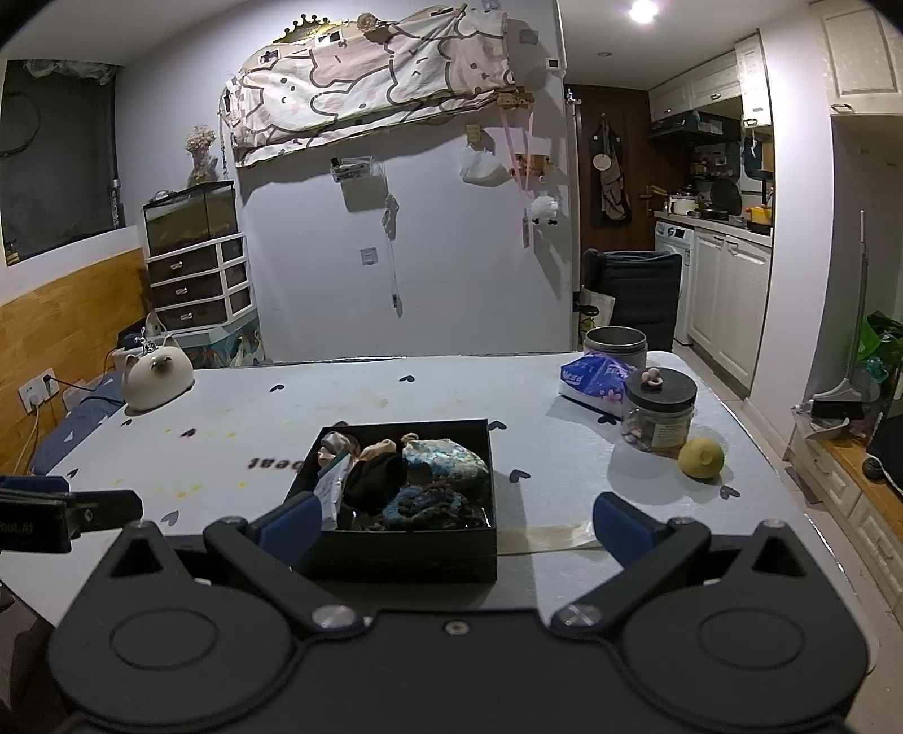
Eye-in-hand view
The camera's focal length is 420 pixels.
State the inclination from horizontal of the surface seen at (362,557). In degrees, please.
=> 90 deg
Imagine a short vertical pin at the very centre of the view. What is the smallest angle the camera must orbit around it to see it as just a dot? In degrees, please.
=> 66 deg
